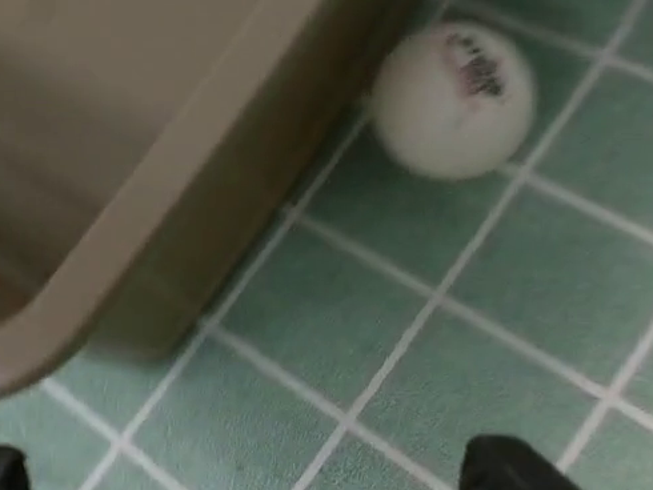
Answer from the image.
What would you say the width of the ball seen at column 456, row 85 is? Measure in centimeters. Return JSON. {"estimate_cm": 3.8}
